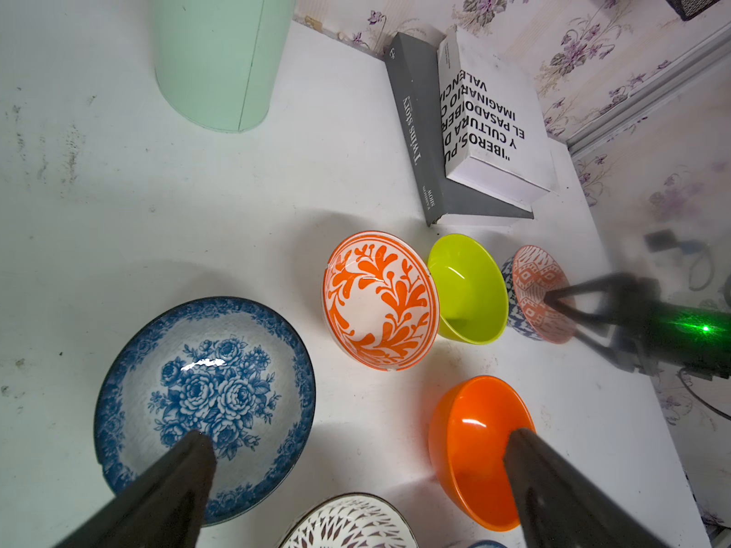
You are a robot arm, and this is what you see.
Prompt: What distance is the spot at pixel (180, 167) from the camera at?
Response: 27.2 centimetres.

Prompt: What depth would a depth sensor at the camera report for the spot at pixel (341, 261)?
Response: 27.8 centimetres.

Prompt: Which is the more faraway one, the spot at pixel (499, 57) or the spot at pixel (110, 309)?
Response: The spot at pixel (499, 57).

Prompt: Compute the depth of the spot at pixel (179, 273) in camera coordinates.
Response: 24.6 centimetres.

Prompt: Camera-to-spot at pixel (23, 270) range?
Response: 20.2 centimetres.

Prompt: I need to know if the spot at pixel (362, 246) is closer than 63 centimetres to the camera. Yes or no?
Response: Yes.

